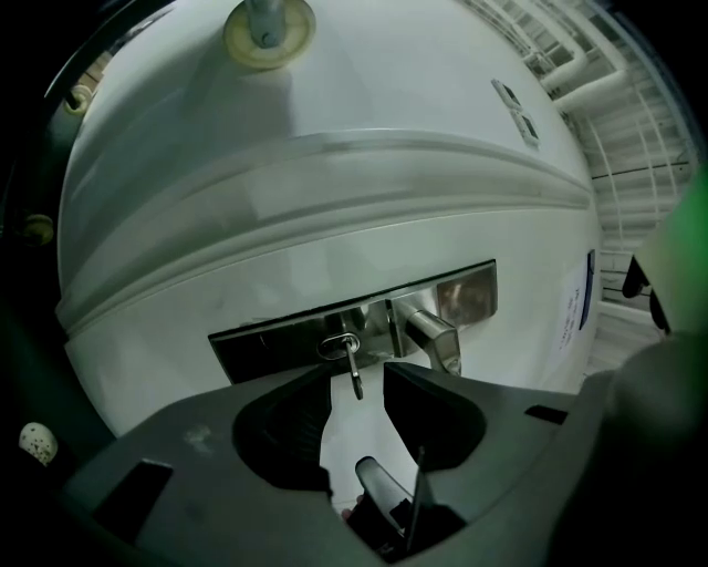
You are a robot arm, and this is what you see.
the spot at pixel [266, 213] camera range (meters): 0.14
pixel of the lever handle: [434, 334]
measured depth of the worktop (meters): Not in view.
steel lock plate (x, y): [278, 337]
